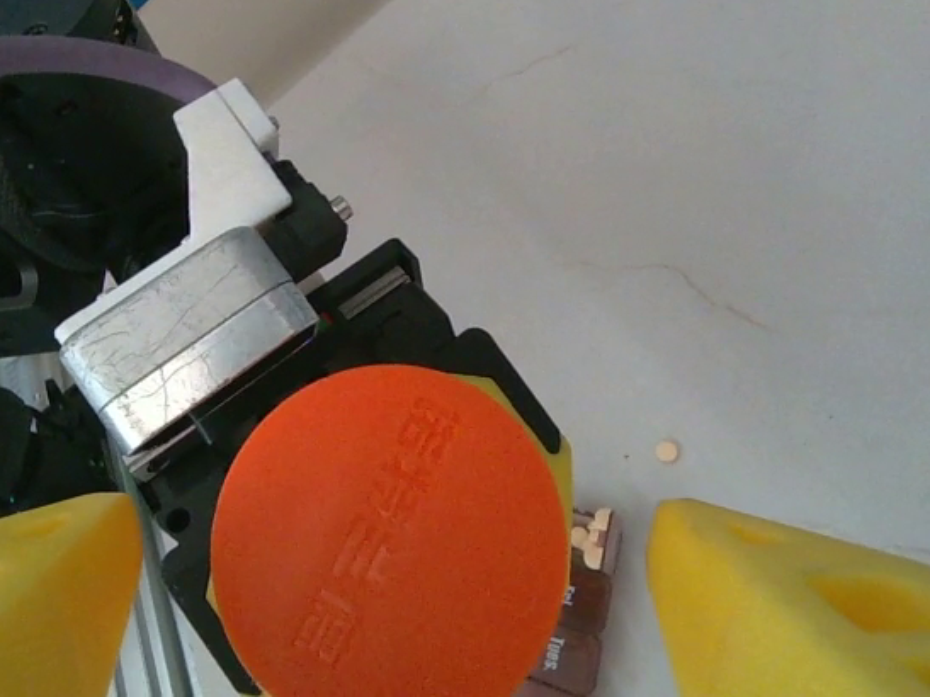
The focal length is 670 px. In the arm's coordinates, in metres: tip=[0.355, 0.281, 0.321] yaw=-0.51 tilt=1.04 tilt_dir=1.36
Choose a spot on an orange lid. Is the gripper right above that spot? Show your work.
Orange lid: at (388, 536)
Spot straight below the gripper: (393, 527)
Offset right in the image ≈ 0.002 m
Offset up in the image ≈ -0.002 m
Image right, in the arm's axes = (cos(yaw), sin(yaw)) = (cos(-0.51), sin(-0.51)) = (0.873, -0.488)
Image up, in the arm's axes = (-sin(yaw), cos(yaw)) = (0.488, 0.873)
Move = offset right · image right + offset up · image up = 0.002 · (0.873, -0.488) + (-0.002) · (0.488, 0.873) = (0.001, -0.003) m
Target = tip + move = (0.355, 0.281) + (0.001, -0.003) = (0.356, 0.278) m
Distance to move = √(0.001² + (-0.003)²) = 0.003 m
Lined up (within 0.02 m)? 0.003 < 0.02, so yes
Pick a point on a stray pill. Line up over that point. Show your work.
Stray pill: at (667, 451)
Spot straight below the gripper: (393, 527)
Offset right in the image ≈ 0.015 m
Offset up in the image ≈ 0.084 m
Image right, in the arm's axes = (cos(yaw), sin(yaw)) = (cos(-0.51), sin(-0.51)) = (0.873, -0.488)
Image up, in the arm's axes = (-sin(yaw), cos(yaw)) = (0.488, 0.873)
Move = offset right · image right + offset up · image up = 0.015 · (0.873, -0.488) + 0.084 · (0.488, 0.873) = (0.054, 0.066) m
Target = tip + move = (0.355, 0.281) + (0.054, 0.066) = (0.409, 0.347) m
Distance to move = √(0.054² + 0.066²) = 0.085 m
Lined up to begin with (within 0.02 m)? 0.085 ≥ 0.02, so no
